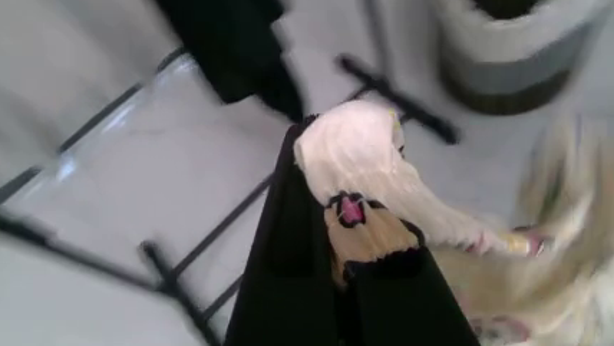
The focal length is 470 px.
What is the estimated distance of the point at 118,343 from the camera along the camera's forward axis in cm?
111.2

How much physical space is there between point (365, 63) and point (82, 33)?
791 millimetres

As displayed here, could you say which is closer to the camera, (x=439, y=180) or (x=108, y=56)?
(x=439, y=180)

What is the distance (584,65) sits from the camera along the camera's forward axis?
3.554 feet

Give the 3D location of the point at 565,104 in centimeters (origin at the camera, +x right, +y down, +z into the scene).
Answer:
(57.7, -15.5, 105.7)

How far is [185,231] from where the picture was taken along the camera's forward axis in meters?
1.191

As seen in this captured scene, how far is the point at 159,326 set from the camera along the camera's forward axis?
3.612 ft

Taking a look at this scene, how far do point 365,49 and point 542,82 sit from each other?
49.4 cm

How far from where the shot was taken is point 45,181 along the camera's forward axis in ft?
4.605

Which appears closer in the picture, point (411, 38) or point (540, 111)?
point (540, 111)

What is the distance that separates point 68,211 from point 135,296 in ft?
1.238

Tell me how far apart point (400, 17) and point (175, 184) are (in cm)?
78.3

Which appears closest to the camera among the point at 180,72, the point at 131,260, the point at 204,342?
the point at 204,342

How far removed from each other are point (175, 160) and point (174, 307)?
0.410 m

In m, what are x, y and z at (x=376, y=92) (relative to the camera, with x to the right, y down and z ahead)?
(0.179, -0.208, 1.203)

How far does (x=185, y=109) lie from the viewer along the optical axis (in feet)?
4.516

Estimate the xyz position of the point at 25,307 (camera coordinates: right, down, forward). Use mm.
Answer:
(-757, 363, 1232)

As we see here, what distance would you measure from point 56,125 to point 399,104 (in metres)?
1.028

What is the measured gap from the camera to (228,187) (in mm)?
1213

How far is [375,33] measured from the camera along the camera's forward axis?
953 mm

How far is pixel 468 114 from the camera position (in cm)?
111.5

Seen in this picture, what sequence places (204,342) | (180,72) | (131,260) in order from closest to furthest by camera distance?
(204,342)
(131,260)
(180,72)
